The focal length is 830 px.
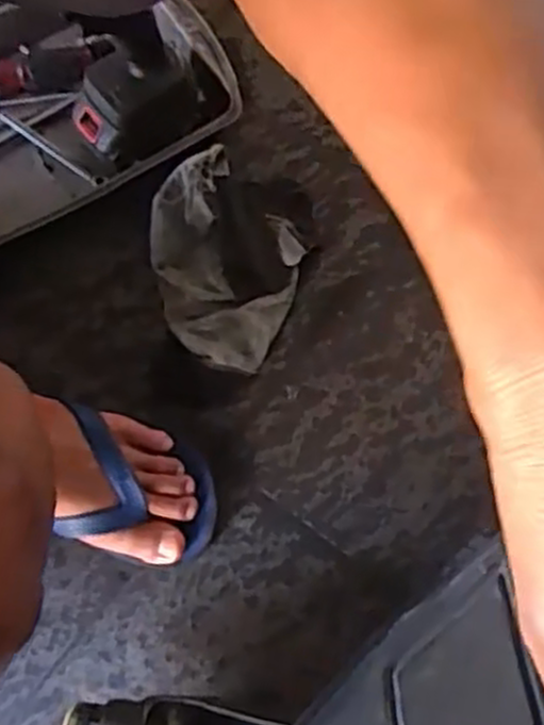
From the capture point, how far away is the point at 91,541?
63.5 cm

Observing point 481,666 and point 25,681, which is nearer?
point 481,666

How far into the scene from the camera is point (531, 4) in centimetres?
21.3

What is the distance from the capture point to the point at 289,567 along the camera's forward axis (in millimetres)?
652

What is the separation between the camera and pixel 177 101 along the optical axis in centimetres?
72.5

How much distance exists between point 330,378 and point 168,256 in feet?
0.593

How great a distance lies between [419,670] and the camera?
350 millimetres

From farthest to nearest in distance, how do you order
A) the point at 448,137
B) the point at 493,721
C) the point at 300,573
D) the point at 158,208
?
the point at 158,208
the point at 300,573
the point at 493,721
the point at 448,137

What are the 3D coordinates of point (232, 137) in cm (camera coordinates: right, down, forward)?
(-3.6, -21.2, 77.5)

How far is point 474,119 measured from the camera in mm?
195

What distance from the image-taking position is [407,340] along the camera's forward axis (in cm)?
71.7

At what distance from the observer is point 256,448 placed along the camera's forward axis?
27.23 inches

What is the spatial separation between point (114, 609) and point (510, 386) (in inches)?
20.88

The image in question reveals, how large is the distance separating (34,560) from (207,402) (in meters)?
0.387

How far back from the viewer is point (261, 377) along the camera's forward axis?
0.709 m

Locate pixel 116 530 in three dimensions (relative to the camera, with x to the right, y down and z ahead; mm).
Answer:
(-116, 126, 631)

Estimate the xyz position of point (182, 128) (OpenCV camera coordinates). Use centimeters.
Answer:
(-8.0, -21.2, 74.4)

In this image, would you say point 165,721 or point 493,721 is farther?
point 165,721

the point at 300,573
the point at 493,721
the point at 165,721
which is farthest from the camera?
the point at 300,573

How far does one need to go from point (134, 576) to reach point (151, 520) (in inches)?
2.04

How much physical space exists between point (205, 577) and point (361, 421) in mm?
178

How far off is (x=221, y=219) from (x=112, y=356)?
15.1 cm
